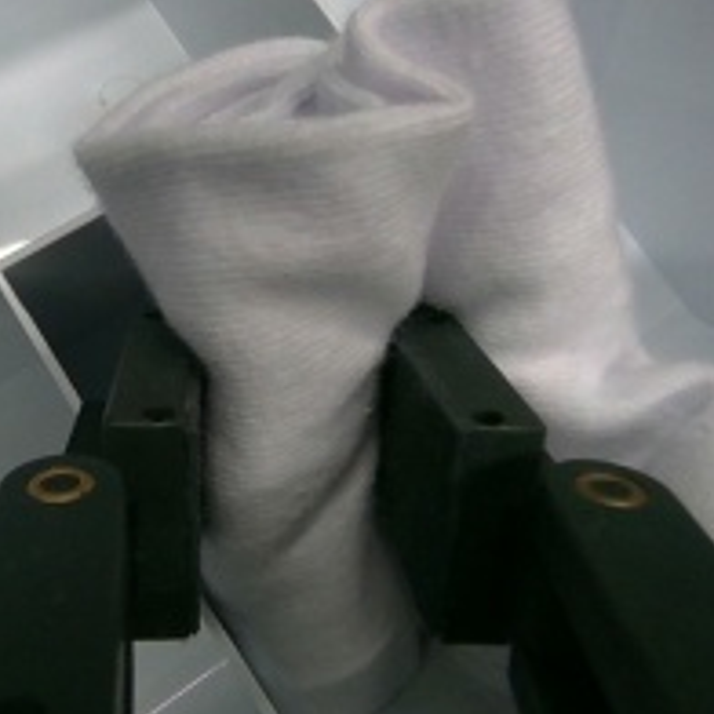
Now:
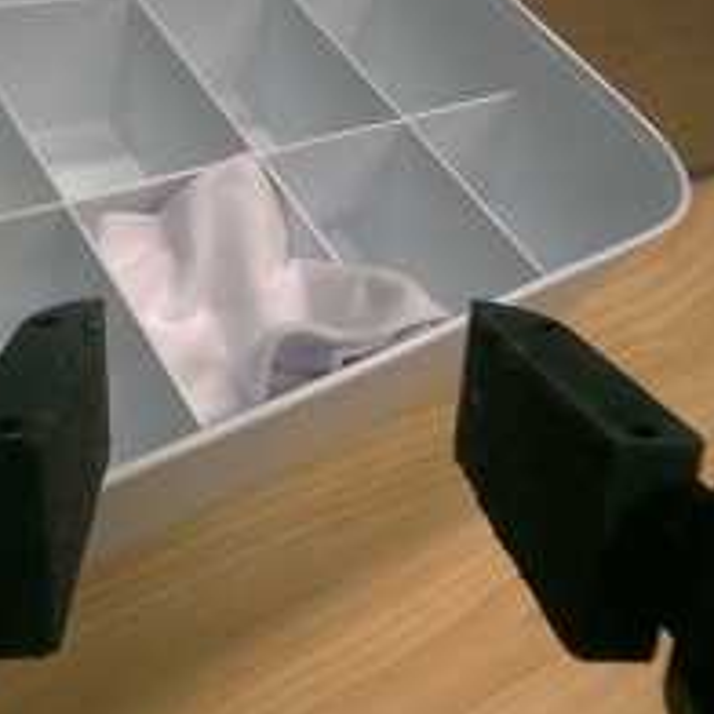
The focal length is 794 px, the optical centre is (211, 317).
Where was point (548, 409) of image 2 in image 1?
on the gripper
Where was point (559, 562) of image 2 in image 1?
on the gripper
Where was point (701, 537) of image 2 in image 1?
on the gripper
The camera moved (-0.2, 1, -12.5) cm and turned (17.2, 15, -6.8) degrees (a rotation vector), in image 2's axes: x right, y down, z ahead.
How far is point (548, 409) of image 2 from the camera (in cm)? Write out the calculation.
Match in image 1: it moves with the camera, so can't triangulate
Estimated depth ≈ 8.3 cm
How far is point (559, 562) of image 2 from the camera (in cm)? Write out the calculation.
Match in image 1: it moves with the camera, so can't triangulate
Estimated depth ≈ 8.2 cm
